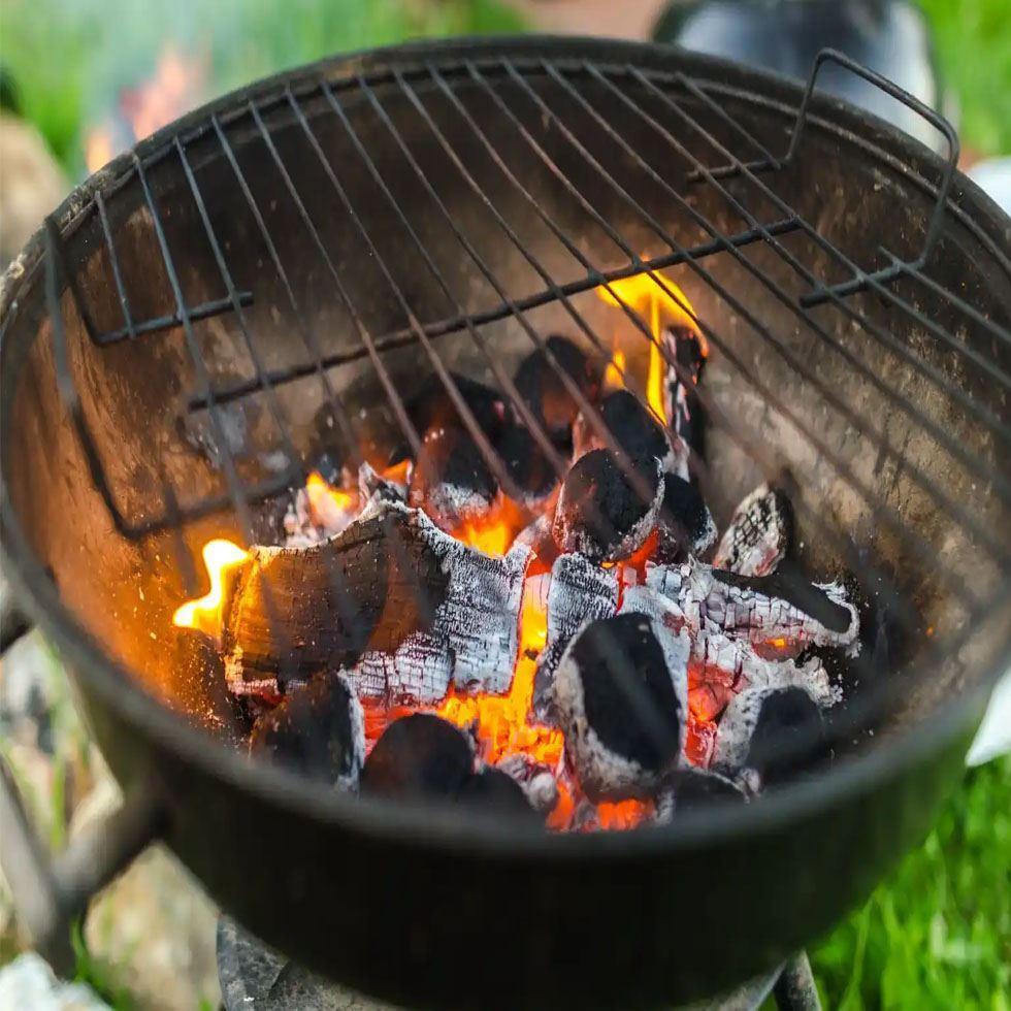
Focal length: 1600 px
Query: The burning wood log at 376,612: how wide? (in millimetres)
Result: 79 millimetres.
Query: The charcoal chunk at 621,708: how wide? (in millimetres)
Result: 46 millimetres.
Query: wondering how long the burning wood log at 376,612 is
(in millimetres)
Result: 121 millimetres.
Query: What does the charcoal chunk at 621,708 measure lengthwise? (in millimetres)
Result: 67 millimetres.
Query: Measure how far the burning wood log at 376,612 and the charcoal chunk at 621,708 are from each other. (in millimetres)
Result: 120 millimetres.
